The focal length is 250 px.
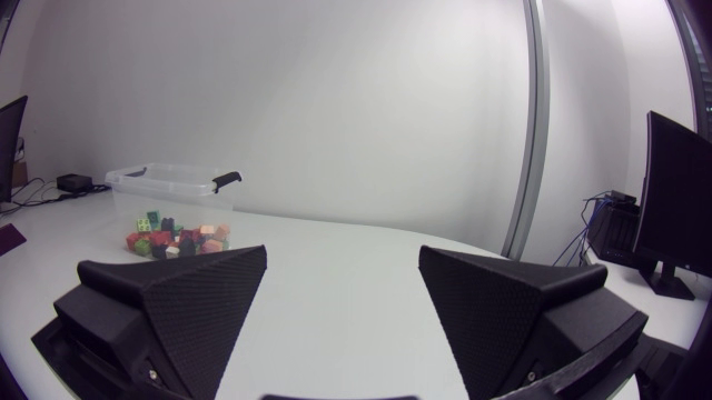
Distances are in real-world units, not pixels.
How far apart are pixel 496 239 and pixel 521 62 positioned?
2.327 ft

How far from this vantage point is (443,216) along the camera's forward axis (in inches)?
32.69

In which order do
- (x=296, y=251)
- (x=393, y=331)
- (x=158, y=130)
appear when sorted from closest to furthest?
(x=393, y=331) < (x=296, y=251) < (x=158, y=130)

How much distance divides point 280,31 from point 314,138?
37.4 cm

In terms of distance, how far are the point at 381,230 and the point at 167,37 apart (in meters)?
1.058

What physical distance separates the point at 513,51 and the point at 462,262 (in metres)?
1.033

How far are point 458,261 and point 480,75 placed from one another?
88.9 cm

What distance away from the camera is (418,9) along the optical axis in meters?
0.676

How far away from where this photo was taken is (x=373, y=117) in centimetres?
75.4

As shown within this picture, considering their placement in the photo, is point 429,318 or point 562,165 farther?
point 562,165

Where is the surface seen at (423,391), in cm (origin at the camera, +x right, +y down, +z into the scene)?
(9.3, 24.5, 21.9)

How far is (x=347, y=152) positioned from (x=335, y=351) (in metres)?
0.587

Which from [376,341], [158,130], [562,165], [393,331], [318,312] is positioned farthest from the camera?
[562,165]

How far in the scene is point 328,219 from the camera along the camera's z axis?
0.819 metres

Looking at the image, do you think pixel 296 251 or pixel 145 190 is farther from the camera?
pixel 296 251

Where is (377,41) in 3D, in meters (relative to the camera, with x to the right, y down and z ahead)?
(0.100, -0.459, 0.700)

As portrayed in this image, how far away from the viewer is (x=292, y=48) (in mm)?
695

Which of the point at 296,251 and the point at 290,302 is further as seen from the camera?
the point at 296,251

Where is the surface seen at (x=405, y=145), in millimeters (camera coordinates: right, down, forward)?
(187, -133, 775)

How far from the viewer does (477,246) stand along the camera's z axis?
0.862 metres

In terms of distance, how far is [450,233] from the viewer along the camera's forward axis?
84.6cm

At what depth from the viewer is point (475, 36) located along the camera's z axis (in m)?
0.699

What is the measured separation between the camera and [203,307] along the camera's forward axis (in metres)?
0.056
